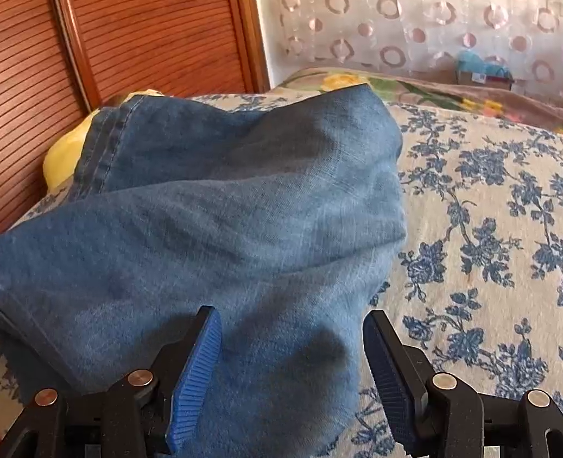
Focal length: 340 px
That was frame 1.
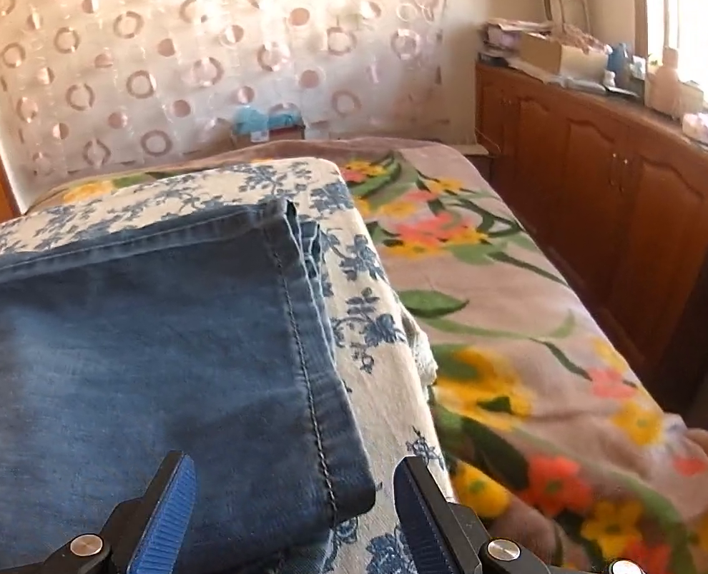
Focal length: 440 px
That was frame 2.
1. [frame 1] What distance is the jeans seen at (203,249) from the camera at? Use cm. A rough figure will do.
14
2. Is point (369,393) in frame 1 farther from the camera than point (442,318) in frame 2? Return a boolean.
False
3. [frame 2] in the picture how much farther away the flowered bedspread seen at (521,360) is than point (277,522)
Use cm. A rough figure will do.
45
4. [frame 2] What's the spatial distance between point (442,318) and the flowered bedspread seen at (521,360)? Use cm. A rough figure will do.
14
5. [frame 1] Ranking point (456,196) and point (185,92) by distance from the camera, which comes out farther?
point (185,92)
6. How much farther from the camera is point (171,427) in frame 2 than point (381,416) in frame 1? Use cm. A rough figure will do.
4
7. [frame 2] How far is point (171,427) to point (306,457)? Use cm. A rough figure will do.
6
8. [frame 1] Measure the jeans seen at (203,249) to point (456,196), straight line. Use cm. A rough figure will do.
19
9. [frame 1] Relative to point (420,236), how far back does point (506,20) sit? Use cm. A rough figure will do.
106
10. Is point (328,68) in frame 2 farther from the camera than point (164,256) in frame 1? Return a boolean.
True
